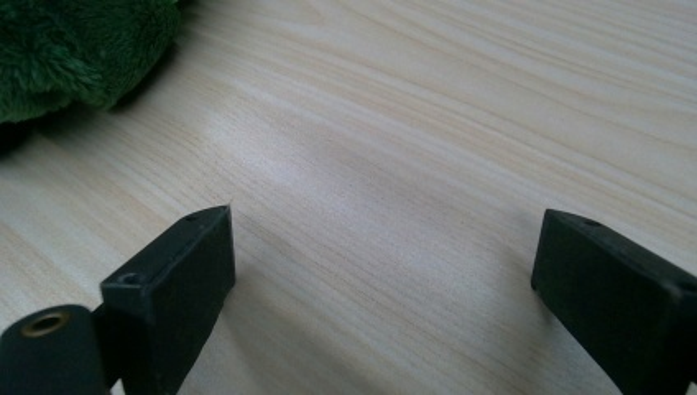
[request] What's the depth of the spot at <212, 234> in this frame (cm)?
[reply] 7.6
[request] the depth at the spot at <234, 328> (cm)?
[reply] 9.6
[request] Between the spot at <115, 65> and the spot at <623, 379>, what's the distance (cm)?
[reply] 15.3
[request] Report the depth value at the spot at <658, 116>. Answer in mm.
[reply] 131
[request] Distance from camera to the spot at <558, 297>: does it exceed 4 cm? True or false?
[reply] true
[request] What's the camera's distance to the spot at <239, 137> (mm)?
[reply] 126
